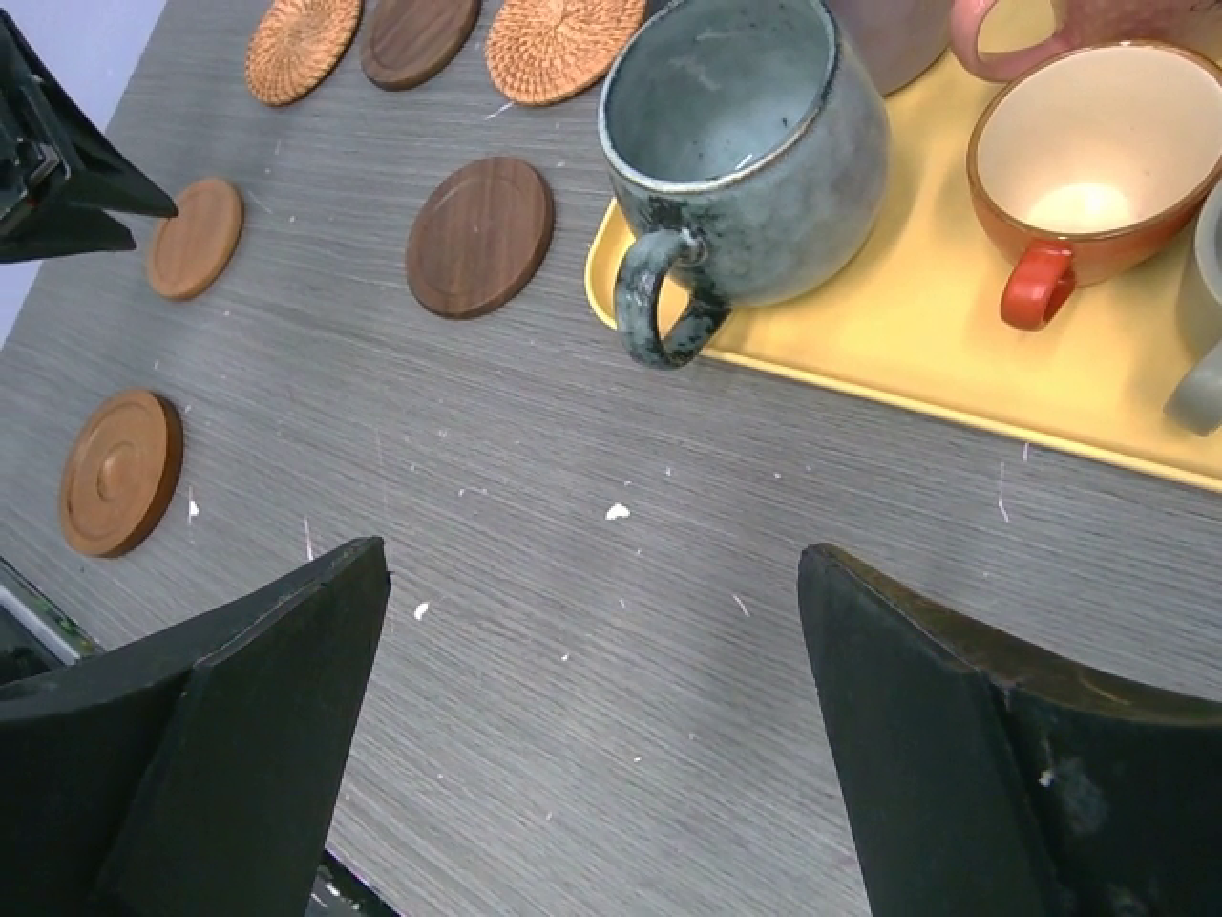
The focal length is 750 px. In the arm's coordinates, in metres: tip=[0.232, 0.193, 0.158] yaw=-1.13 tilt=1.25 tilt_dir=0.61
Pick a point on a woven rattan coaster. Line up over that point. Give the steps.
Woven rattan coaster: pixel (548, 48)
Spot straight below the gripper: (775, 634)
Offset right in the picture ~ -0.092 m
Offset up in the picture ~ 0.307 m
Picture right, in the arm's axes = (cos(yaw), sin(yaw)) = (cos(-1.13), sin(-1.13)) = (0.427, -0.904)
Picture up, in the arm's axes = (-sin(yaw), cos(yaw)) = (0.904, 0.427)
Move = offset right * picture right + offset up * picture up = -0.092 * (0.427, -0.904) + 0.307 * (0.904, 0.427) = (0.238, 0.214) m
Target = tip + move = (0.232, 0.193) + (0.238, 0.214) = (0.470, 0.407) m
Distance to move = sqrt(0.238**2 + 0.214**2) = 0.320 m
Lined up before moving (within 0.02 m)? 0.320 >= 0.02, so no
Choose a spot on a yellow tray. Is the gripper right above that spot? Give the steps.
Yellow tray: pixel (905, 333)
Spot straight below the gripper: (775, 634)
Offset right in the picture ~ 0.058 m
Offset up in the picture ~ 0.105 m
Picture right, in the arm's axes = (cos(yaw), sin(yaw)) = (cos(-1.13), sin(-1.13)) = (0.427, -0.904)
Picture up, in the arm's axes = (-sin(yaw), cos(yaw)) = (0.904, 0.427)
Move = offset right * picture right + offset up * picture up = 0.058 * (0.427, -0.904) + 0.105 * (0.904, 0.427) = (0.120, -0.008) m
Target = tip + move = (0.232, 0.193) + (0.120, -0.008) = (0.352, 0.185) m
Distance to move = sqrt(0.120**2 + (-0.008)**2) = 0.120 m
Lined up (within 0.02 m)? 0.120 >= 0.02, so no
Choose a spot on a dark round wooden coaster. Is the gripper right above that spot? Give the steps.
Dark round wooden coaster: pixel (482, 230)
Spot straight below the gripper: (775, 634)
Offset right in the picture ~ -0.131 m
Offset up in the picture ~ 0.207 m
Picture right, in the arm's axes = (cos(yaw), sin(yaw)) = (cos(-1.13), sin(-1.13)) = (0.427, -0.904)
Picture up, in the arm's axes = (-sin(yaw), cos(yaw)) = (0.904, 0.427)
Move = offset right * picture right + offset up * picture up = -0.131 * (0.427, -0.904) + 0.207 * (0.904, 0.427) = (0.131, 0.207) m
Target = tip + move = (0.232, 0.193) + (0.131, 0.207) = (0.363, 0.400) m
Distance to move = sqrt(0.131**2 + 0.207**2) = 0.245 m
Lined up (within 0.02 m)? 0.245 >= 0.02, so no
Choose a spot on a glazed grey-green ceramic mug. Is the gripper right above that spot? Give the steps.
Glazed grey-green ceramic mug: pixel (745, 132)
Spot straight below the gripper: (775, 634)
Offset right in the picture ~ 0.011 m (as if seen from straight overhead; perspective puts the point's pixel left of the landing spot)
Offset up in the picture ~ 0.198 m
Picture right, in the arm's axes = (cos(yaw), sin(yaw)) = (cos(-1.13), sin(-1.13)) = (0.427, -0.904)
Picture up, in the arm's axes = (-sin(yaw), cos(yaw)) = (0.904, 0.427)
Move = offset right * picture right + offset up * picture up = 0.011 * (0.427, -0.904) + 0.198 * (0.904, 0.427) = (0.184, 0.075) m
Target = tip + move = (0.232, 0.193) + (0.184, 0.075) = (0.416, 0.268) m
Distance to move = sqrt(0.184**2 + 0.075**2) = 0.199 m
Lined up (within 0.02 m)? 0.199 >= 0.02, so no
